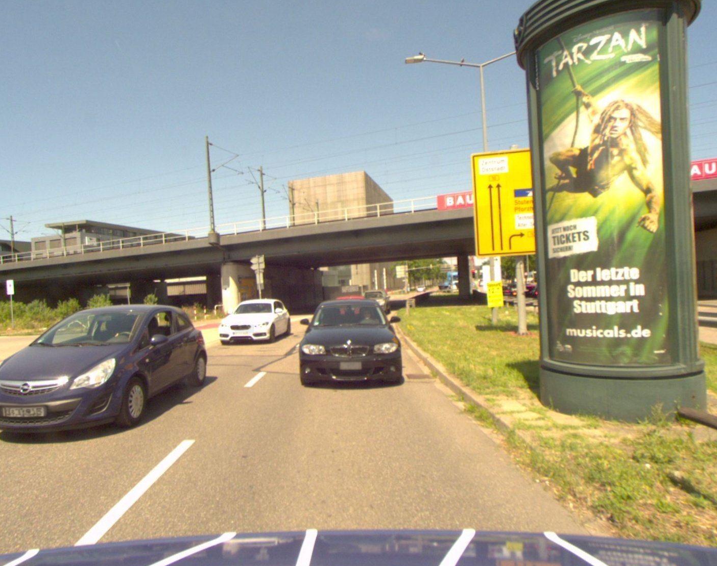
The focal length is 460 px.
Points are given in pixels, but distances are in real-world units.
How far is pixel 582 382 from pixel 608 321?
67cm

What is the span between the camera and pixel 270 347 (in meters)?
14.4

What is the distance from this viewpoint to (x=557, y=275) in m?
5.19

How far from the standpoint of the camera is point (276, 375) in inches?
372

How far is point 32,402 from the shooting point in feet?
14.6

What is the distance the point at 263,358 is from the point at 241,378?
117 inches

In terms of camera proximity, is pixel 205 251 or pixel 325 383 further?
pixel 205 251

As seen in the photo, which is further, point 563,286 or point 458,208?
point 458,208

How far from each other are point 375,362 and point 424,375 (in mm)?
2011

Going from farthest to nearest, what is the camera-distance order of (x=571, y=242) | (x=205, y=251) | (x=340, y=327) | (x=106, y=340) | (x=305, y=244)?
(x=205, y=251)
(x=305, y=244)
(x=340, y=327)
(x=106, y=340)
(x=571, y=242)

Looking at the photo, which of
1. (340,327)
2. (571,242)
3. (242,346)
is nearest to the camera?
(571,242)

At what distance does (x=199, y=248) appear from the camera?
137 feet

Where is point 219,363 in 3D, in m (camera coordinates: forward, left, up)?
(11.28, 3.54, -2.02)

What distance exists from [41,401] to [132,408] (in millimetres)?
975

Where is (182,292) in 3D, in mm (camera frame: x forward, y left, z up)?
(76920, 30431, -1619)

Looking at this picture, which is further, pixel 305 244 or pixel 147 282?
pixel 147 282

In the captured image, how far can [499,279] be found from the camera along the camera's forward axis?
1750cm

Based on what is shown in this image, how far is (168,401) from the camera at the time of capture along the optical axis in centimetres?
723

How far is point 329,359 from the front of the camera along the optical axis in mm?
7318

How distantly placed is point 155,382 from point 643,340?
560cm

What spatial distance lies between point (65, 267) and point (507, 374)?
52213 millimetres

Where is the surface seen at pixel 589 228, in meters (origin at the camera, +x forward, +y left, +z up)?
(4.86, -2.23, 0.53)

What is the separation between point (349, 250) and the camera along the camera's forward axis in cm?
3753
